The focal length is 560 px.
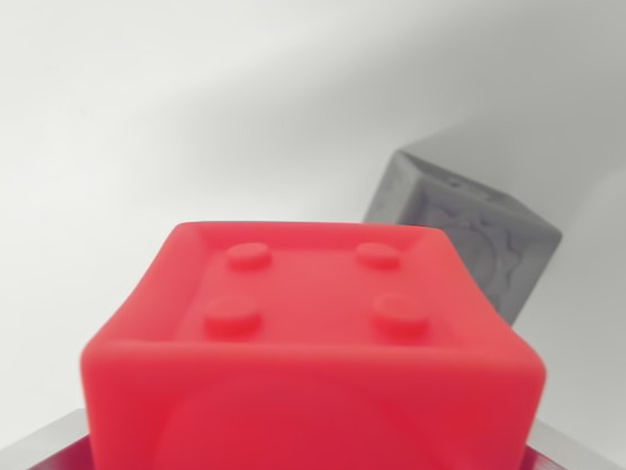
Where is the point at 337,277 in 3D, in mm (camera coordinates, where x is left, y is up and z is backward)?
(-4, -7, -89)

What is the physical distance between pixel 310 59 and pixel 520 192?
0.10 m

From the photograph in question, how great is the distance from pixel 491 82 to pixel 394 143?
0.04 metres

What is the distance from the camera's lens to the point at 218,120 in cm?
23.3

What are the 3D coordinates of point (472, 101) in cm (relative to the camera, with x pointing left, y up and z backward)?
(-6.5, 5.5, -23.0)

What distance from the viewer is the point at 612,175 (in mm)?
239

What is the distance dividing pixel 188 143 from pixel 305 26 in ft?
0.22

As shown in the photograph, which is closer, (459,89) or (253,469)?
(253,469)

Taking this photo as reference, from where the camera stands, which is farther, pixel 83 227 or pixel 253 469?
pixel 83 227

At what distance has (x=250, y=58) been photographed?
0.23 metres

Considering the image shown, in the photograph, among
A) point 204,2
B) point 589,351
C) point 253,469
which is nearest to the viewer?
point 253,469

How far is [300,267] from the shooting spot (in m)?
0.09

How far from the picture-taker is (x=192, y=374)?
68 mm

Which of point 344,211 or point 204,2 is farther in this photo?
point 344,211

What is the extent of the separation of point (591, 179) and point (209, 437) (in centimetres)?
21.8

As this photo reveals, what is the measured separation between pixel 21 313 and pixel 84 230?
0.167 ft

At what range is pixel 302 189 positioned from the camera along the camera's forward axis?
24.2 centimetres

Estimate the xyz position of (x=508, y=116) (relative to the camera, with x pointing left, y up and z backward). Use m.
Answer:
(-0.080, 0.049, -0.232)

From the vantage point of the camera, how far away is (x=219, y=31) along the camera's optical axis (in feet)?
0.73

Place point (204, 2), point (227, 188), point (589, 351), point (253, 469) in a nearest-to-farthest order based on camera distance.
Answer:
1. point (253, 469)
2. point (204, 2)
3. point (227, 188)
4. point (589, 351)

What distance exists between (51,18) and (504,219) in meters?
0.19

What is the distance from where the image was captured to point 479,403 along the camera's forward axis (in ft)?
0.23

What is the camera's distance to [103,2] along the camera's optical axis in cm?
22.0
